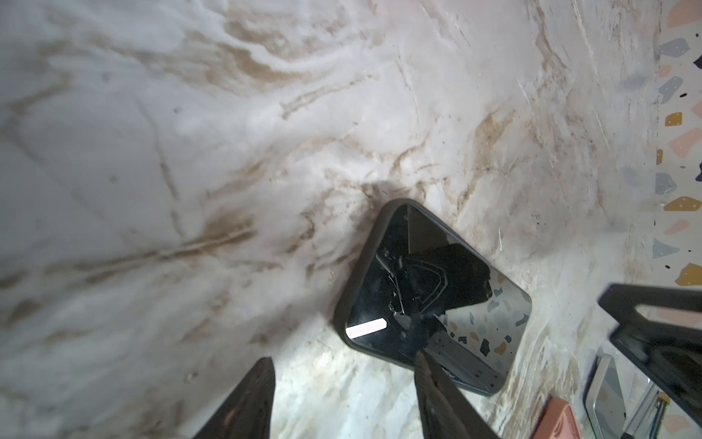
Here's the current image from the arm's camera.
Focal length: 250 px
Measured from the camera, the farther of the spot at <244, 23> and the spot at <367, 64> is the spot at <367, 64>.
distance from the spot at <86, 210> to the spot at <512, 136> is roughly 10 inches
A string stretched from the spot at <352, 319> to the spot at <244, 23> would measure 5 inches.
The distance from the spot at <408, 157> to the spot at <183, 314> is 5 inches.
